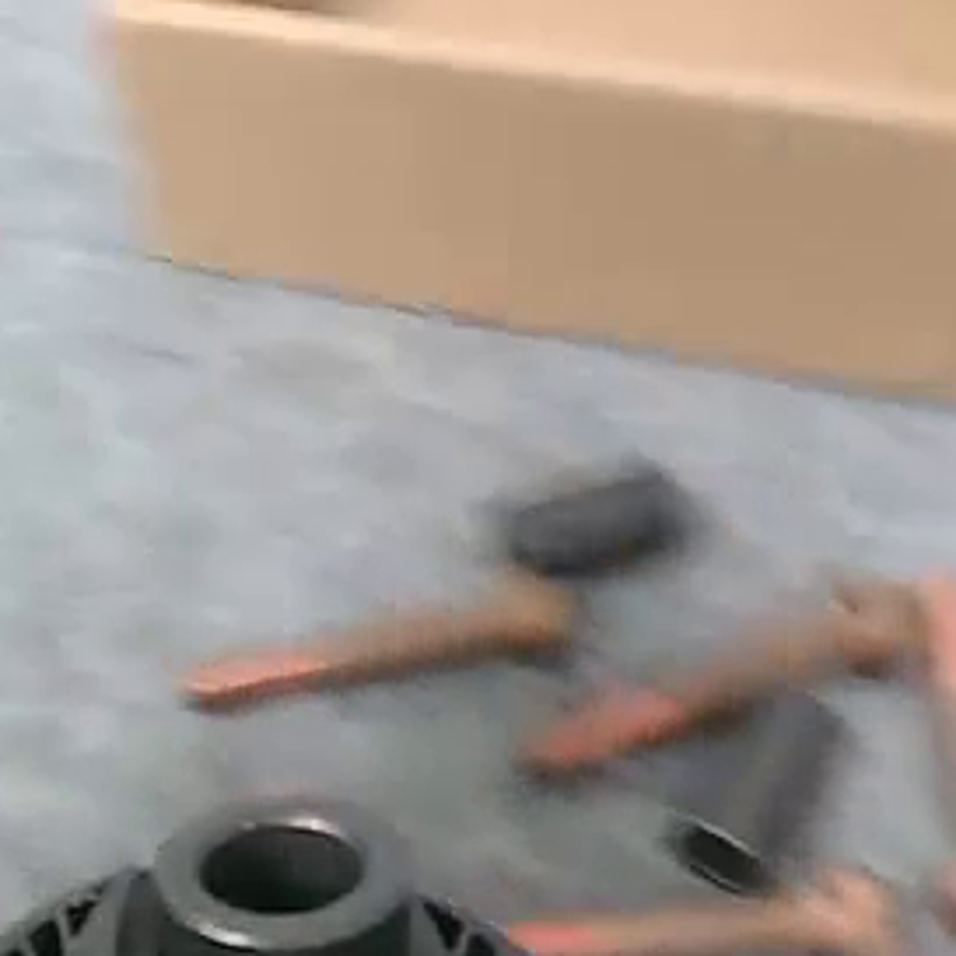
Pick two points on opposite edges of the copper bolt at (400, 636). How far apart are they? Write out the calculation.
Actual span ≈ 7.4 cm
Opposite edges: (190, 674), (576, 605)
Apparent span = √((576 − 190)² + (674 − 605)²) = 392 px
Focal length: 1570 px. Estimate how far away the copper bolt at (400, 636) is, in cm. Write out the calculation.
Depth = focal length × actual span ÷ apparent span = 1570 × 7.4 ÷ 392 = 29.6 cm
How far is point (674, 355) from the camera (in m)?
0.34
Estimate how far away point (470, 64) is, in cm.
29.7
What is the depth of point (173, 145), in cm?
33.7
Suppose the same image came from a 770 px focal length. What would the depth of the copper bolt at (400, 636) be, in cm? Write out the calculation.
Depth = focal length × actual span ÷ apparent span = 770 × 7.4 ÷ 392 = 14.5 cm
